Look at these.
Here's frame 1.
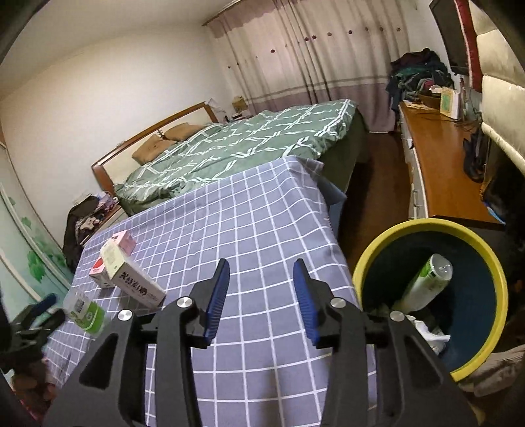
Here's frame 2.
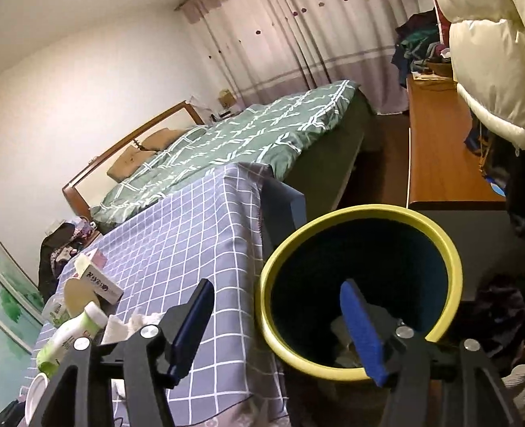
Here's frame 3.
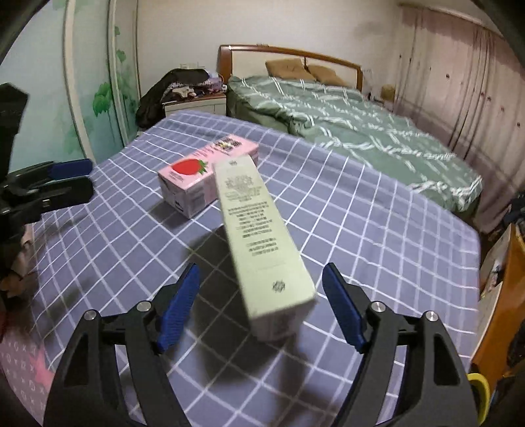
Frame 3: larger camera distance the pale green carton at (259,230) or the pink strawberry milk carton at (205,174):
the pink strawberry milk carton
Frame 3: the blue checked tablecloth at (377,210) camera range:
22 cm
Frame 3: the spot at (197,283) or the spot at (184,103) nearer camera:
the spot at (197,283)
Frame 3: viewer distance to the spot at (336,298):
9 cm
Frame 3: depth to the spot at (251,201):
12 cm
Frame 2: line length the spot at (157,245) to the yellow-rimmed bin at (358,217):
34 cm
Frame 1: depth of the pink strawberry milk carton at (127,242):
34 cm
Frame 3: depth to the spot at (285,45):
168 cm
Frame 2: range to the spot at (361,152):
202 cm
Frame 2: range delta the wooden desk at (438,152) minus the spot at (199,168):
-80 cm
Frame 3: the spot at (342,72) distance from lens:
201 cm
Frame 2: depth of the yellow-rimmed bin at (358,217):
32 cm
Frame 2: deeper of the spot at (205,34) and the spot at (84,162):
the spot at (205,34)
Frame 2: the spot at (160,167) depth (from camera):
204 cm
